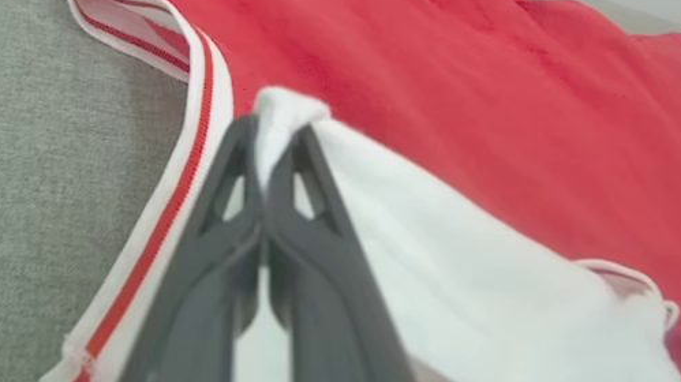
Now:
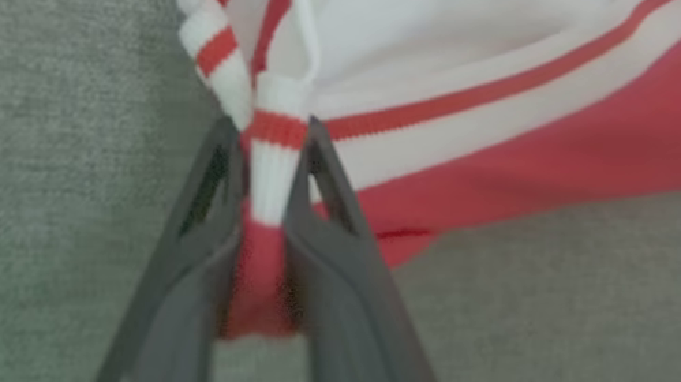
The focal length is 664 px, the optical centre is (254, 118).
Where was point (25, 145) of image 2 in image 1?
out of view
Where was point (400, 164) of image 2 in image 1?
out of view
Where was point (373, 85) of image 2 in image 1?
out of view
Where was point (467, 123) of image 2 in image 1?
out of view
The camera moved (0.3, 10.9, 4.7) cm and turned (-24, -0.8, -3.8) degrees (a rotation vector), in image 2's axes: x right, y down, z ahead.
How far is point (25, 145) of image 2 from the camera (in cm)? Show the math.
Match in image 1: out of view, so can't triangulate
Estimated depth ≈ 10.2 cm
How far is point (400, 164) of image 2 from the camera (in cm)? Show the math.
Match in image 1: out of view, so can't triangulate
Estimated depth ≈ 12.8 cm
